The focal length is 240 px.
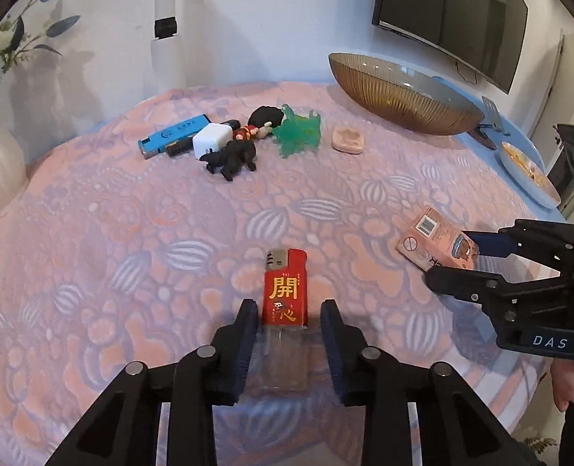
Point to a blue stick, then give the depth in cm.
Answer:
[172, 134], 21.5 cm

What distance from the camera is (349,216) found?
0.568 feet

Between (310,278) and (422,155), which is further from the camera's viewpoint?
(422,155)

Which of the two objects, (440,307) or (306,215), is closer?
(440,307)

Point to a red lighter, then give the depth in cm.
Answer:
[285,289], 12.0 cm

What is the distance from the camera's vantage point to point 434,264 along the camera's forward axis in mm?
139

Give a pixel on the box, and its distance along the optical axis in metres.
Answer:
(429, 236), 0.141 metres

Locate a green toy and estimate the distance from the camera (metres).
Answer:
(299,132), 0.217 metres

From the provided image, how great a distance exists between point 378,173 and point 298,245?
0.121 metres

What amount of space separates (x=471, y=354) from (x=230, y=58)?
508 mm

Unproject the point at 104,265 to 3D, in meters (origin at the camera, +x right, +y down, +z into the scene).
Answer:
(-0.122, 0.021, 0.129)

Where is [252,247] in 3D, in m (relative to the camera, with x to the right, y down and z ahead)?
(-0.022, 0.009, 0.149)

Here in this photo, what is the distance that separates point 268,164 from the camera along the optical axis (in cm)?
20.7

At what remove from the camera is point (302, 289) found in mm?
121

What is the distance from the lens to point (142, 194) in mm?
174

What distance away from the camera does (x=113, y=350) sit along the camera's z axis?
3.78 inches

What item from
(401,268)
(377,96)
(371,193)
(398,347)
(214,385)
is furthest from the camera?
(377,96)

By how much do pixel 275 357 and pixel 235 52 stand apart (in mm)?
460

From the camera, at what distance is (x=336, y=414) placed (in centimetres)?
8.9

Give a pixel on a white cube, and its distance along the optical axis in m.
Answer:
(210,138), 0.189 m

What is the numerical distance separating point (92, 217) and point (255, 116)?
17.9 centimetres

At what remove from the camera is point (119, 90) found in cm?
28.5

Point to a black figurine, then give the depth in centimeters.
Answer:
(233, 158), 18.4 centimeters
